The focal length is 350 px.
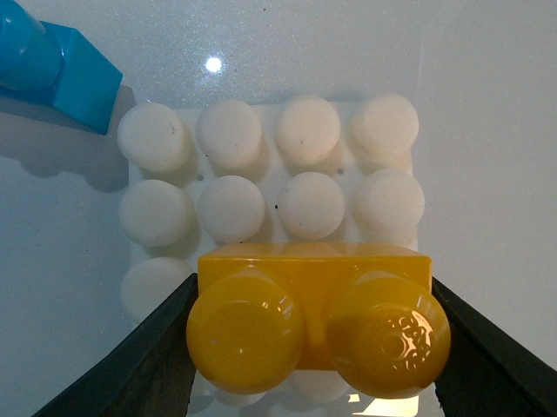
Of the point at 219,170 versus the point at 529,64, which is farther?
the point at 529,64

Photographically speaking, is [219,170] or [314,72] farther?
[314,72]

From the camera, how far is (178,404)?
0.081 meters

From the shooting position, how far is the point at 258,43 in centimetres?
16.9

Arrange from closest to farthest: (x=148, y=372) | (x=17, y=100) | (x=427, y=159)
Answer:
1. (x=148, y=372)
2. (x=17, y=100)
3. (x=427, y=159)

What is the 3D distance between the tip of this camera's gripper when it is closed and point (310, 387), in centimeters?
5.3

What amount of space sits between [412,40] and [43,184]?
7.57 inches

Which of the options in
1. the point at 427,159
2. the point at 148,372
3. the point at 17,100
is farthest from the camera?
the point at 427,159

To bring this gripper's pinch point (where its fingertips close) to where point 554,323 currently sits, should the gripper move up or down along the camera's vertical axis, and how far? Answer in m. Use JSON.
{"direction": "down", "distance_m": 0.030}

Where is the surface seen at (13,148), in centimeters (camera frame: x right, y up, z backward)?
(-12.7, 3.1, -16.6)

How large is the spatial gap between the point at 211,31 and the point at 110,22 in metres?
0.050

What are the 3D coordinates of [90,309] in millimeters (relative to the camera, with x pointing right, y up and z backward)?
(-88, -45, -161)

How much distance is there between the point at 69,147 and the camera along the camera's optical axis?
6.52 inches

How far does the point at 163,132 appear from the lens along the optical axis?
0.449ft

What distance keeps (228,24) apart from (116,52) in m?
0.057

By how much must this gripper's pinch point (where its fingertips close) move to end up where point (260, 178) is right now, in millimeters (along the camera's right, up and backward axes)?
(-16, 36, -43)

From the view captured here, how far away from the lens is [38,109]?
0.132 metres

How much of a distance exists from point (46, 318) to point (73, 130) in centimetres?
9.0

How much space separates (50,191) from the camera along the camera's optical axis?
0.165 meters

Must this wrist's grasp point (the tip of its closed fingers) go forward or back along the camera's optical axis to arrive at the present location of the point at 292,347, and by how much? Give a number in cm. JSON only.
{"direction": "back", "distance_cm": 3.1}

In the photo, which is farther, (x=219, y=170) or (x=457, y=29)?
(x=457, y=29)

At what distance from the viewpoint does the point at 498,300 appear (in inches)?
6.33

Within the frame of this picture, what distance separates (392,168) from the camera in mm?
140

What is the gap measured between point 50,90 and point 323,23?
0.124 m

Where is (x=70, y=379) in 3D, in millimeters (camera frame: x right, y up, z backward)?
(-96, -77, -160)

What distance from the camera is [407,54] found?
168mm

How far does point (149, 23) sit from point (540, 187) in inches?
8.08
